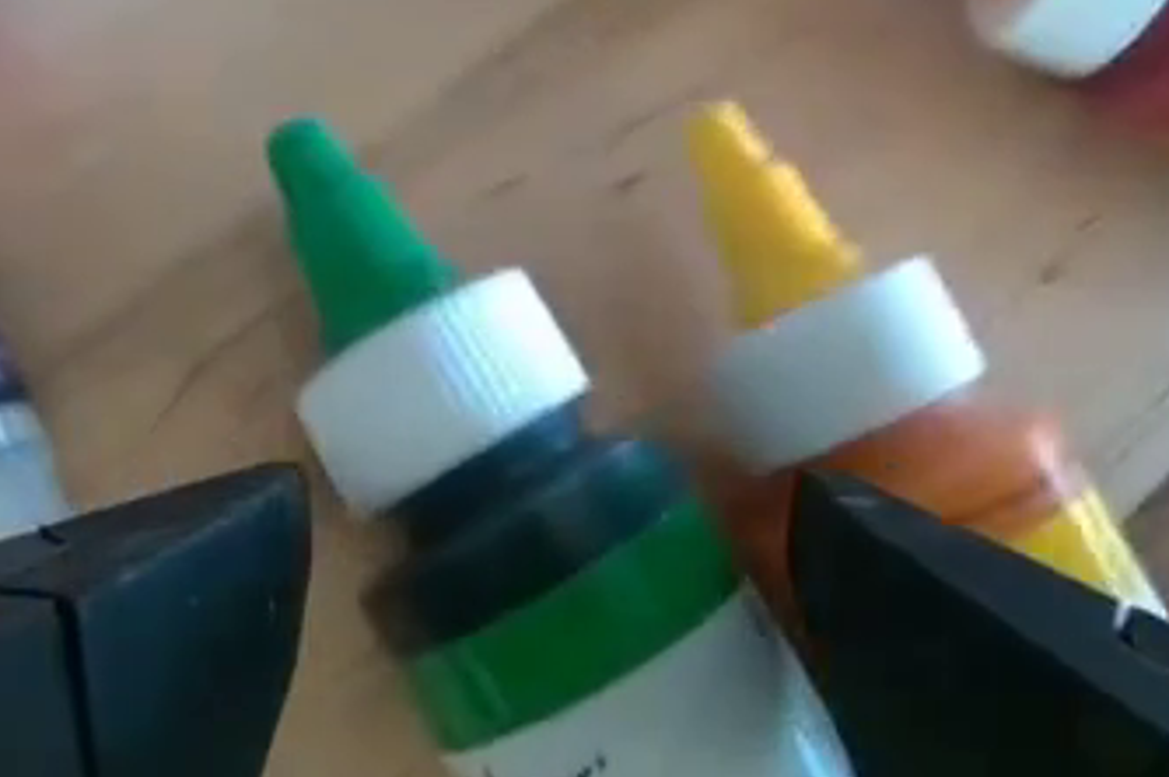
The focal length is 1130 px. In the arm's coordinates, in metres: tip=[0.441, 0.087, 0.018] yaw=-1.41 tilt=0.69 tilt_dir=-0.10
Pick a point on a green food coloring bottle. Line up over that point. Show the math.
Green food coloring bottle: pixel (544, 575)
Spot straight below the gripper: (566, 505)
Gap right in the picture: about -0.006 m
Gap up in the picture: about -0.008 m
Picture right, in the arm's axes = (cos(yaw), sin(yaw)) = (cos(-1.41), sin(-1.41)) = (0.160, -0.987)
Picture up, in the arm's axes = (-sin(yaw), cos(yaw)) = (0.987, 0.160)
Move = gap right * picture right + gap up * picture up = -0.006 * (0.160, -0.987) + (-0.008) * (0.987, 0.160) = (-0.009, 0.005) m
Goal = tip + move = (0.441, 0.087) + (-0.009, 0.005) = (0.432, 0.092) m
Length of the move = sqrt((-0.009)^2 + 0.005^2) = 0.010 m
Lined up already (within 0.02 m)? 0.010 < 0.02, so yes
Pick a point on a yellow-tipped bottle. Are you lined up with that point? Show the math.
Yellow-tipped bottle: pixel (911, 425)
Spot straight below the gripper: (566, 505)
Gap right in the picture: about 0.033 m
Gap up in the picture: about 0.007 m
Picture right, in the arm's axes = (cos(yaw), sin(yaw)) = (cos(-1.41), sin(-1.41)) = (0.160, -0.987)
Picture up, in the arm's axes = (-sin(yaw), cos(yaw)) = (0.987, 0.160)
Move = gap right * picture right + gap up * picture up = 0.033 * (0.160, -0.987) + 0.007 * (0.987, 0.160) = (0.012, -0.031) m
Goal = tip + move = (0.441, 0.087) + (0.012, -0.031) = (0.453, 0.056) m
Length of the move = sqrt(0.012^2 + (-0.031)^2) = 0.033 m
Lined up (within 0.02 m)? 0.033 >= 0.02, so no
